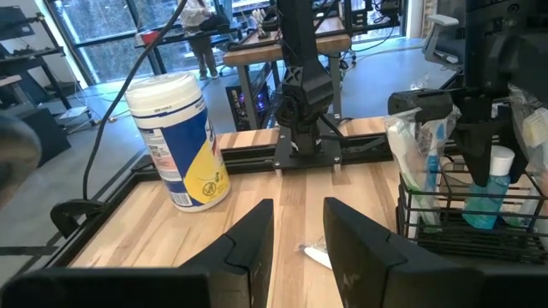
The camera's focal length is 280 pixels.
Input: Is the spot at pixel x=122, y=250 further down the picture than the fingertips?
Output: Yes
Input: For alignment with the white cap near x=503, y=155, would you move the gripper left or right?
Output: Right
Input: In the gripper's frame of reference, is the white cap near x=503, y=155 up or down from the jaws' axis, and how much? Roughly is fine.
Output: 0.03 m down
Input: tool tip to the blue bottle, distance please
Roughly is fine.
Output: 0.26 m
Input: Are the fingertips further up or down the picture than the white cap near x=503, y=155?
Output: Down
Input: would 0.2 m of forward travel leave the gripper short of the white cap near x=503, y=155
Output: No
